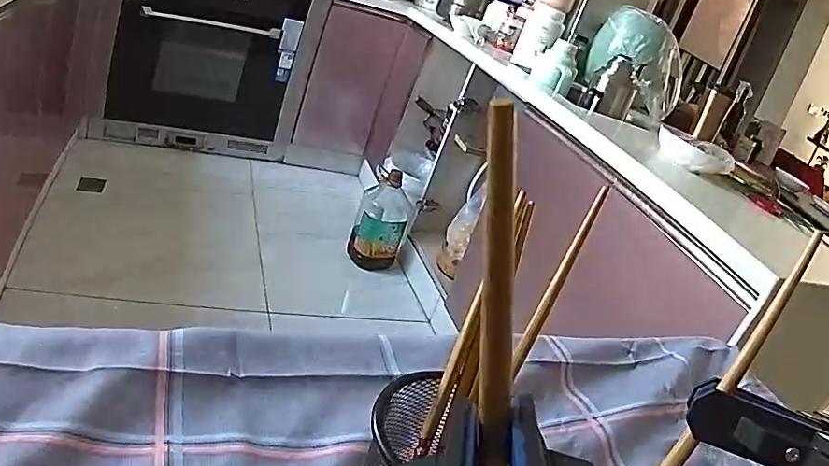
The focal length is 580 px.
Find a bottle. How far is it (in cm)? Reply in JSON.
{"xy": [378, 233], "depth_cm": 188.7}
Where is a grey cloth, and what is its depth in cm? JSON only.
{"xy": [71, 453], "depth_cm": 24.8}
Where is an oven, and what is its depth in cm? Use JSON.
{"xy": [216, 44], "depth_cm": 195.3}
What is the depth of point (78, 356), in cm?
30.1
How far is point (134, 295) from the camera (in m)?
1.362
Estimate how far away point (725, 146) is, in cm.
243.6
